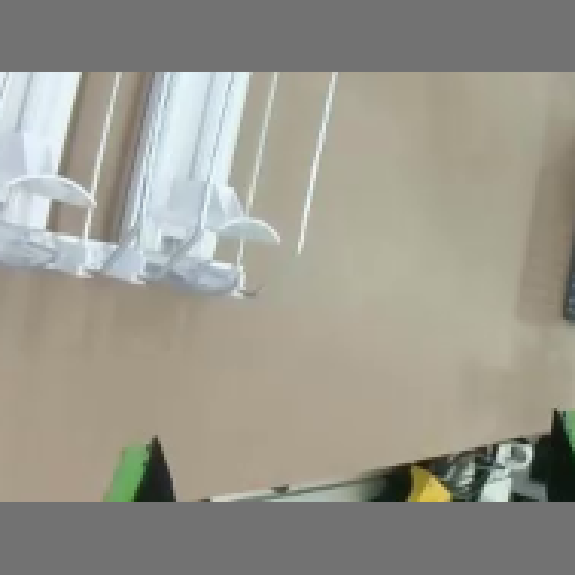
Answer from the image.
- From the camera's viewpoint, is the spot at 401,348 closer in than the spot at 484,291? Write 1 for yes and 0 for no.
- 1
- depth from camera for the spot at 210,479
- Somewhere near 0.475 m.
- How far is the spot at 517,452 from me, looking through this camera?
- I'd estimate 1.110 m.
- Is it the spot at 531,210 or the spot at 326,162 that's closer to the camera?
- The spot at 326,162 is nearer the lens.
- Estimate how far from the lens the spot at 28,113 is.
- Estimated at 0.334 m.
